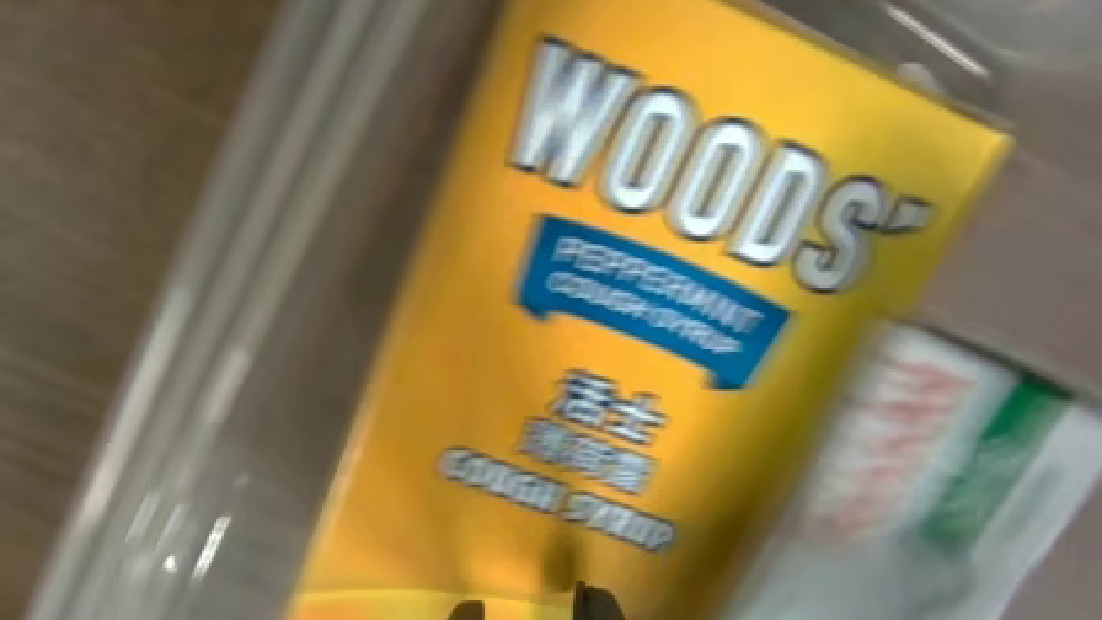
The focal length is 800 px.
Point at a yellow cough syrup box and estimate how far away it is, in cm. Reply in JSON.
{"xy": [709, 185], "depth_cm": 8.7}
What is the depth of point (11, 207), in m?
0.17
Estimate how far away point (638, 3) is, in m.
0.08
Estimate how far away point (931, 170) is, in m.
0.09
